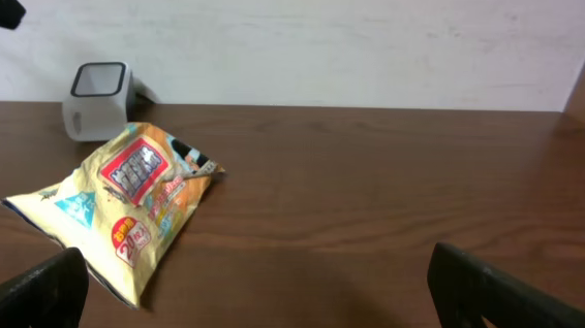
- Is moving left what the scanner at (98, 100) must do to come in line with the stationary gripper? Return a boolean.
= False
- To withdraw sideways from the bag at (126, 204), should the gripper move to the left or to the right?
= right
- The scanner at (98, 100) is the target. Does the bag at (126, 204) need to go farther from the camera or closer to it to reach it? Answer with one word.
= farther
